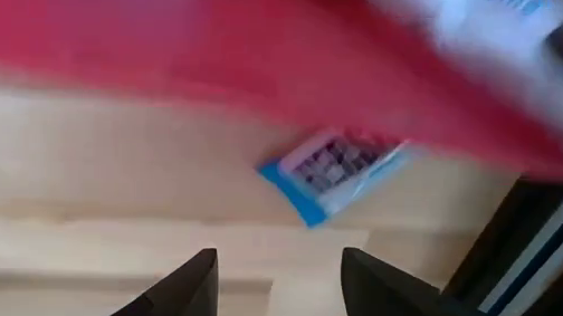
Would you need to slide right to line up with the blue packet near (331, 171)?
yes
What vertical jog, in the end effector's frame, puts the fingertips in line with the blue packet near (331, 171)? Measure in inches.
up by 0.8 inches
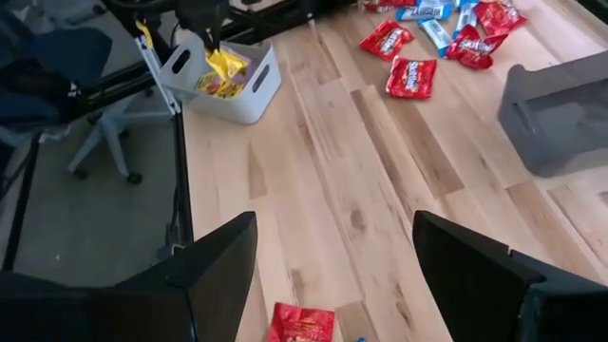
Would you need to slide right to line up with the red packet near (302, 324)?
no
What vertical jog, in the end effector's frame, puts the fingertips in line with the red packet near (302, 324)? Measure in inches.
down by 10.4 inches
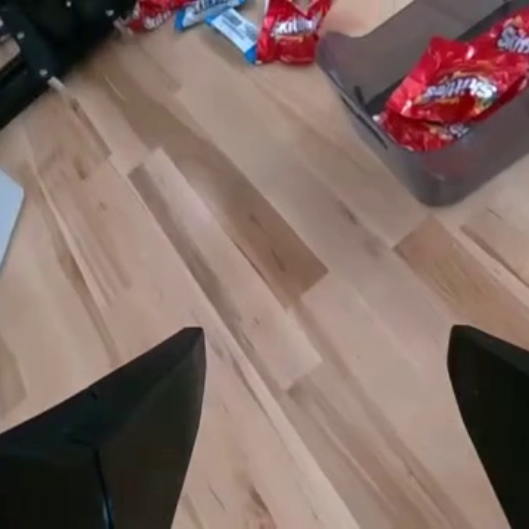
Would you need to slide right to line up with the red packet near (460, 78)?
yes
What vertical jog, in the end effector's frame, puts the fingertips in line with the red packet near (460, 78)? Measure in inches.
up by 2.4 inches
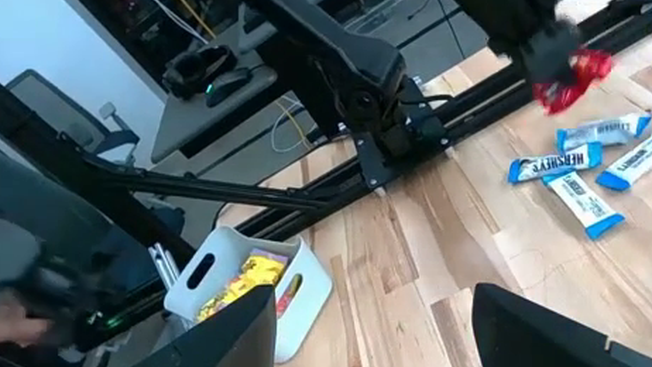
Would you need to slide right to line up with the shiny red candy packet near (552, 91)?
yes
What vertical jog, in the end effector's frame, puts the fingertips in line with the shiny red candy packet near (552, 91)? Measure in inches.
up by 0.9 inches
